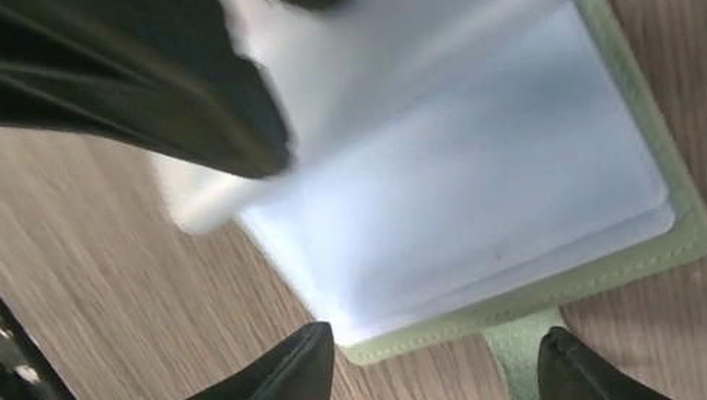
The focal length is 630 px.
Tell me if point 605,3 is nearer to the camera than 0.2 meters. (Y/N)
Y
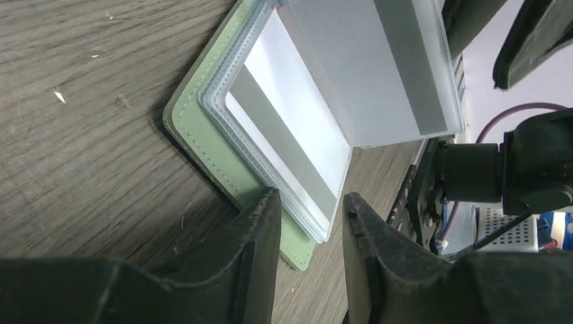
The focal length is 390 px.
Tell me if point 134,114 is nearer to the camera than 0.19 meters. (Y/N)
Y
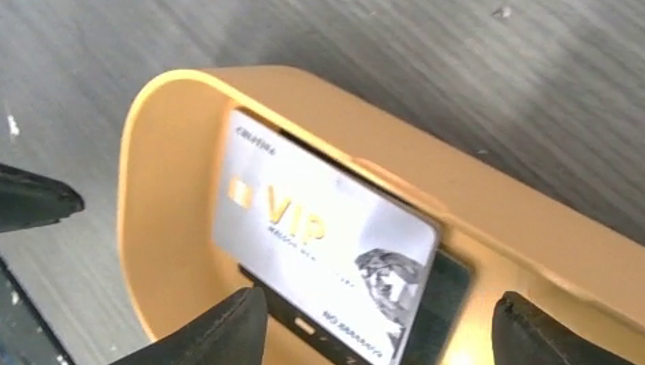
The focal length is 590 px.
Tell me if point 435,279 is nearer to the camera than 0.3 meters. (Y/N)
Y
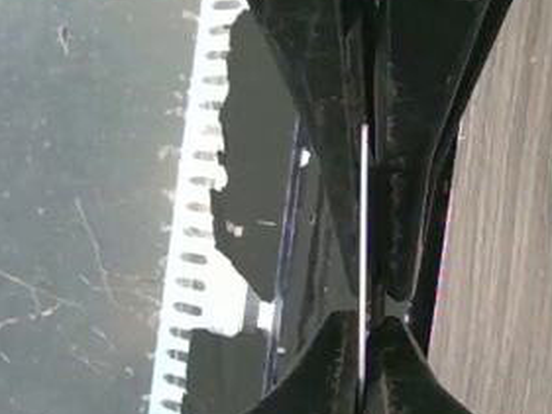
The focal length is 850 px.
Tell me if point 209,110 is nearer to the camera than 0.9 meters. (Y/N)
Y
